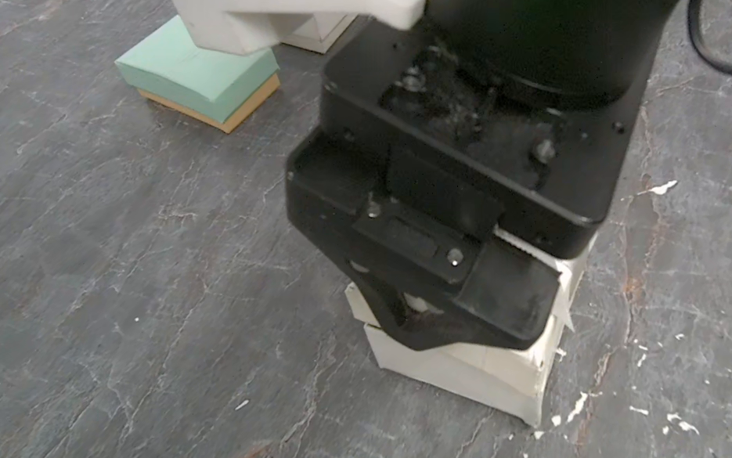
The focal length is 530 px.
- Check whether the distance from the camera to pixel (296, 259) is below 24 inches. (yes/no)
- yes
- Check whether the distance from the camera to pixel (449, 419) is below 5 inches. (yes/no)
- no
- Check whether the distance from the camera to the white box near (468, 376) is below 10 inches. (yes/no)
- yes
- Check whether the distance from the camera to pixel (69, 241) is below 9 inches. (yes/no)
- no
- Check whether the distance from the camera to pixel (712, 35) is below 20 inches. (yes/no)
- yes
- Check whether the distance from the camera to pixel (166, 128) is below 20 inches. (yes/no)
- yes
